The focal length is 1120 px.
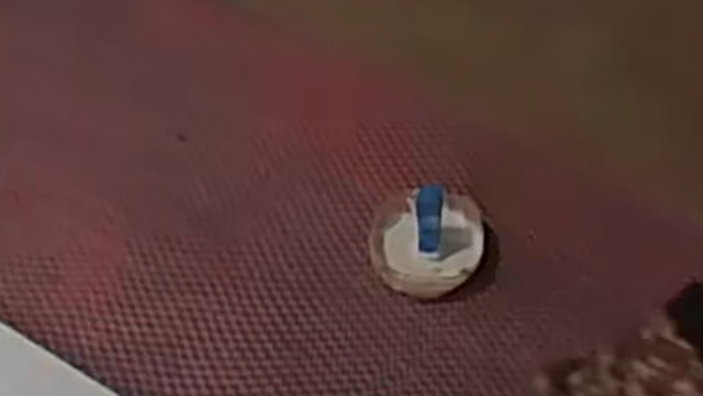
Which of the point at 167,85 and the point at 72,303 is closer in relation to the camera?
the point at 72,303

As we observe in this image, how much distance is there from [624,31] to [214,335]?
1.190 meters

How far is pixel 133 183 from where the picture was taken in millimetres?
665

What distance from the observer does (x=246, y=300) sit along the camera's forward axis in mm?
614

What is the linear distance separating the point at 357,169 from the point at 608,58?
1096 mm

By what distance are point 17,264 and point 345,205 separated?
7.16 inches

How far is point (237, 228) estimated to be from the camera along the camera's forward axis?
637mm

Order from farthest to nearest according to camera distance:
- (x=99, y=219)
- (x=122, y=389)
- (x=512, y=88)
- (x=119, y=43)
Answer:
1. (x=512, y=88)
2. (x=119, y=43)
3. (x=99, y=219)
4. (x=122, y=389)

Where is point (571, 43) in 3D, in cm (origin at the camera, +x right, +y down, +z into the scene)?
(32.7, -22.9, 166.2)

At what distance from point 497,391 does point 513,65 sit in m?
1.152

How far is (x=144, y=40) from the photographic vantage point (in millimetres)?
734

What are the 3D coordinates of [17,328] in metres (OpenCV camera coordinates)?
(-0.172, 0.068, 0.589)

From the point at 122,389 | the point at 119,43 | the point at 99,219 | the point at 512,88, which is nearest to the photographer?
the point at 122,389

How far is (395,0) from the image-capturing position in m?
1.618

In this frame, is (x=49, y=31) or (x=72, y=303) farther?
(x=49, y=31)

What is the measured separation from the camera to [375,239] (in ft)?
2.054

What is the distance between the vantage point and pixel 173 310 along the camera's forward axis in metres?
0.610

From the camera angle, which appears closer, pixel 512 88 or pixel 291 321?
pixel 291 321

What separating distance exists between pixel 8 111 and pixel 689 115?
1197 millimetres

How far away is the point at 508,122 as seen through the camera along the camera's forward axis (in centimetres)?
168.6

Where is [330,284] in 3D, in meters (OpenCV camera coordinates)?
(-0.011, 0.047, 0.616)

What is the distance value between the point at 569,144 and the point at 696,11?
267 millimetres

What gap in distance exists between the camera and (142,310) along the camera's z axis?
0.611m
